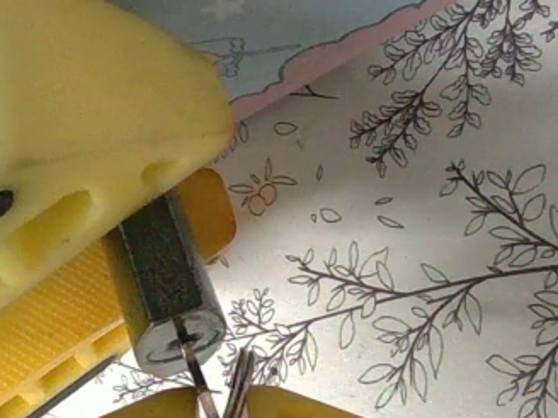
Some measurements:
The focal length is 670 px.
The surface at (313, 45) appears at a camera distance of 5 in.
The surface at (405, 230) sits 5 in from the camera.
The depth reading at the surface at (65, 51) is 3 in.
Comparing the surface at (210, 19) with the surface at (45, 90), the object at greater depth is the surface at (210, 19).
